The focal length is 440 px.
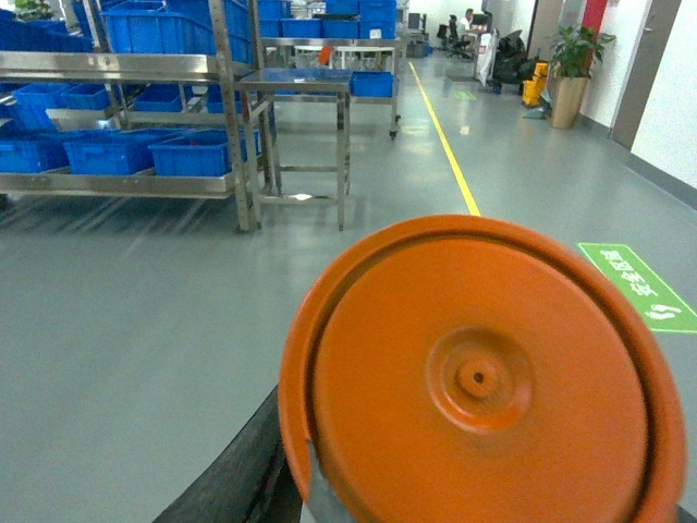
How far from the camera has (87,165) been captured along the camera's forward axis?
85.78 inches

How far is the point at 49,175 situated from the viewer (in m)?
2.150

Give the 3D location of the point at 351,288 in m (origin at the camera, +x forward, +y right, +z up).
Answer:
(0.069, -0.001, -0.003)

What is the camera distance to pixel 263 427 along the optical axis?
0.072 m

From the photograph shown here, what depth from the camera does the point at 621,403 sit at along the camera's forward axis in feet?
0.217

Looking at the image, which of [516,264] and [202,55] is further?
[202,55]

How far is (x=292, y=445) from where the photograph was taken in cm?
6.9

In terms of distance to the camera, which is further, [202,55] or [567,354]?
[202,55]

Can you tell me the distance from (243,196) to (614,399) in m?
2.387

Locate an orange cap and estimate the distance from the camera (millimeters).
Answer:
(479, 376), 71 millimeters

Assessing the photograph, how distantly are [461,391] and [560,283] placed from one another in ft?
0.076

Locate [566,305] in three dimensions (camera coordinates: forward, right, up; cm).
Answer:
(6.8, 3.3, -0.5)

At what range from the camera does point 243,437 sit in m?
0.072

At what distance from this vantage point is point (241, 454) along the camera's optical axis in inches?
2.70

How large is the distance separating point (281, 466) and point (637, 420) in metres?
0.056

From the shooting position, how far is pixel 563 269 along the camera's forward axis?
0.068 m

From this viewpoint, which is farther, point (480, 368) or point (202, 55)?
point (202, 55)
